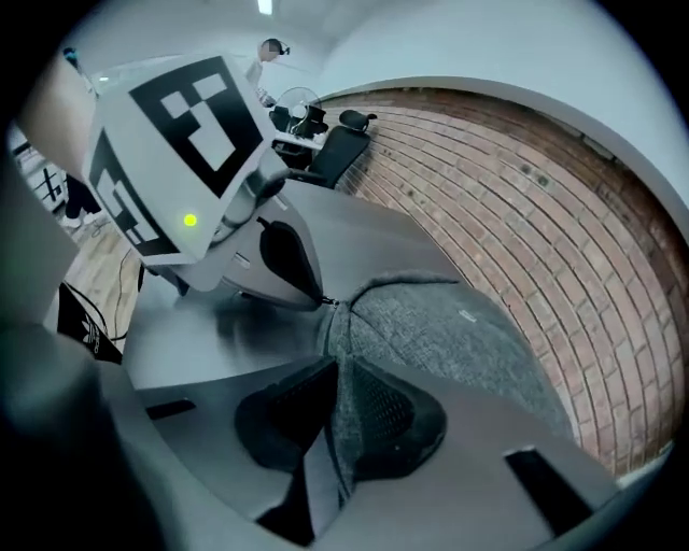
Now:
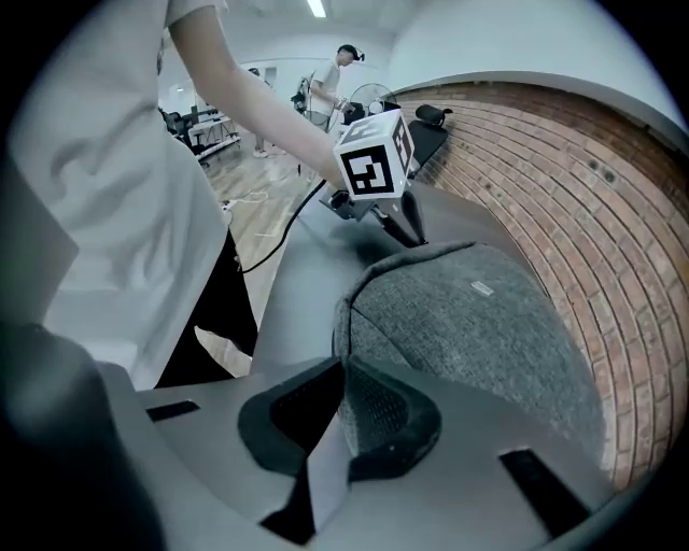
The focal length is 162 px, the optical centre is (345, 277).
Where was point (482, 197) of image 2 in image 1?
[404, 204]
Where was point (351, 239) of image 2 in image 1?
[223, 294]
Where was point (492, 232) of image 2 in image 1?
[418, 243]
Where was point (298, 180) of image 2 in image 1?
hidden
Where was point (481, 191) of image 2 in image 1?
[403, 198]
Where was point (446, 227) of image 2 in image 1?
[366, 247]
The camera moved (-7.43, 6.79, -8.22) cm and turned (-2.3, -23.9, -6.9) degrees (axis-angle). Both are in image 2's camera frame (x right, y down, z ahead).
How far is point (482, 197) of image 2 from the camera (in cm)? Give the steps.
Same point in image 1: (404, 204)
Lens distortion: too large to triangulate
Depth: about 63.0 cm
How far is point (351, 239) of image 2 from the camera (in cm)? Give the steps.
Same point in image 1: (223, 294)
Lens distortion: too large to triangulate
Depth: about 28.5 cm
